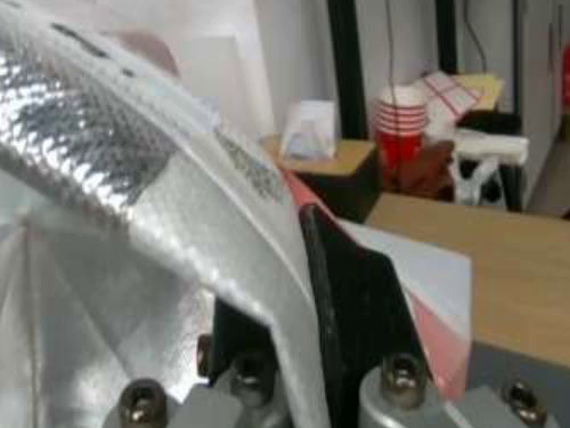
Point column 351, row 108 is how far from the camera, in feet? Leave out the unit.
3.6

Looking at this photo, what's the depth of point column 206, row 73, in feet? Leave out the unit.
3.1

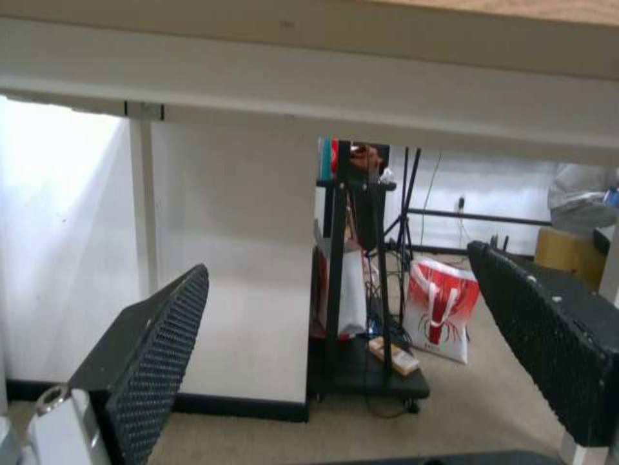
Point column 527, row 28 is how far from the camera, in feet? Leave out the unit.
0.7

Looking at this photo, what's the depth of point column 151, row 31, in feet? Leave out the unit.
0.9

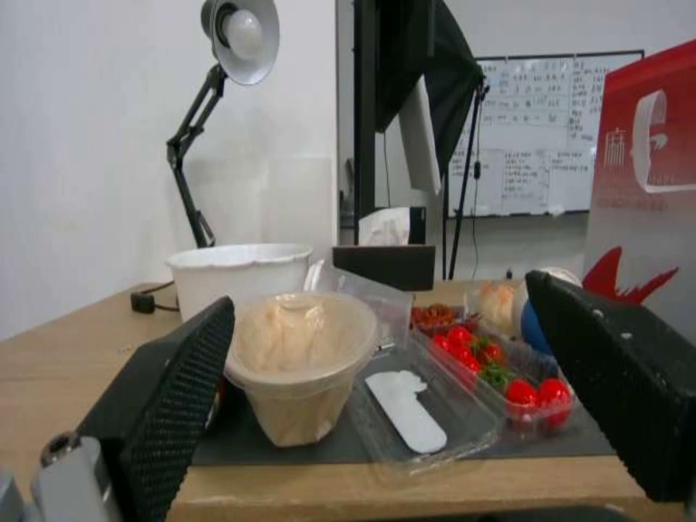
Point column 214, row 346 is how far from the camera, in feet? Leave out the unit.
0.3

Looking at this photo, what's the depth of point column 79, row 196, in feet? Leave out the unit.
2.7

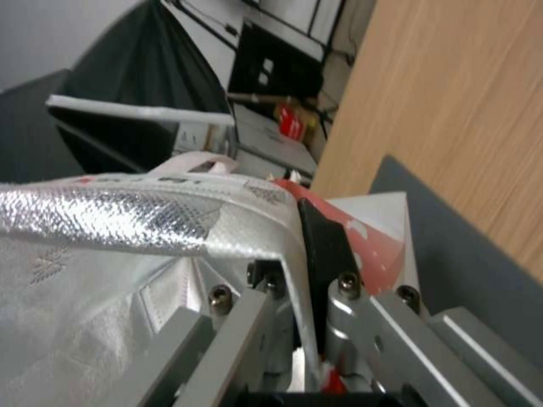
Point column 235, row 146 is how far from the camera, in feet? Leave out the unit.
6.1

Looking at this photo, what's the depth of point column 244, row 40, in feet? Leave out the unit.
7.8

